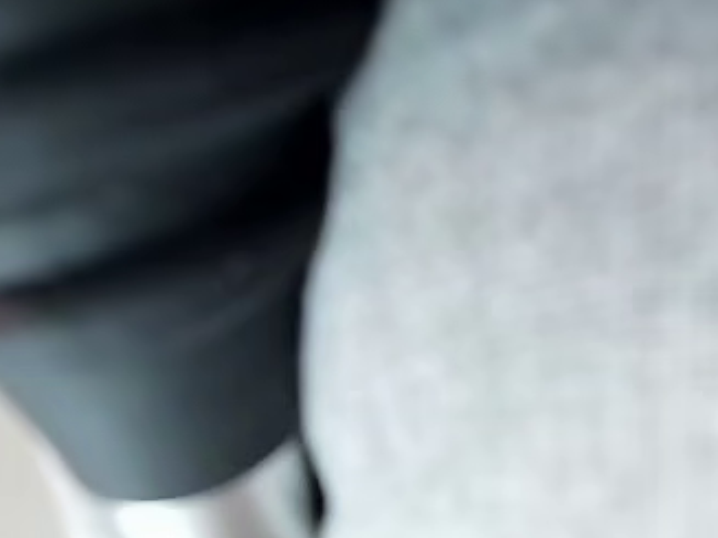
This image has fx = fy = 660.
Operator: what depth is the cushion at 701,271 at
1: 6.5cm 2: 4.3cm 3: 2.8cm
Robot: 1
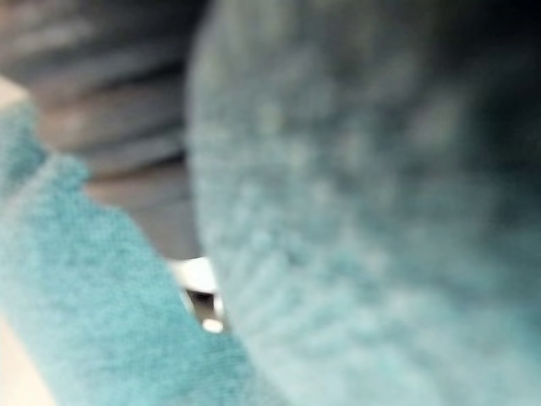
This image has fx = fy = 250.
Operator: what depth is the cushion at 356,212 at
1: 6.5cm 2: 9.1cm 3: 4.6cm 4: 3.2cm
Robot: 3
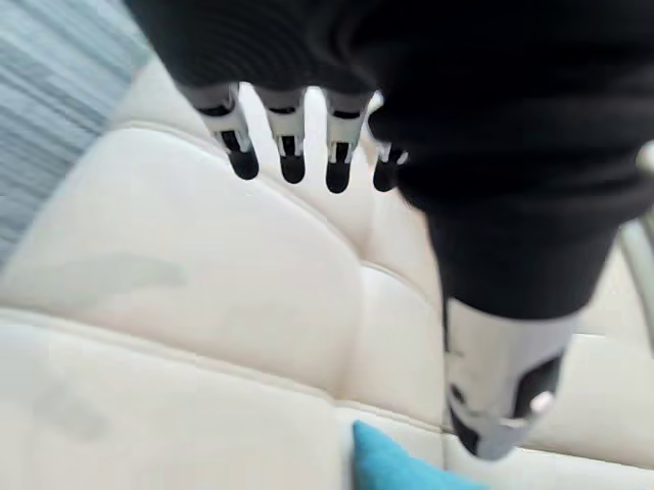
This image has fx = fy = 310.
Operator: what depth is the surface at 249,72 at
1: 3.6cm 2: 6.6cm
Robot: 2
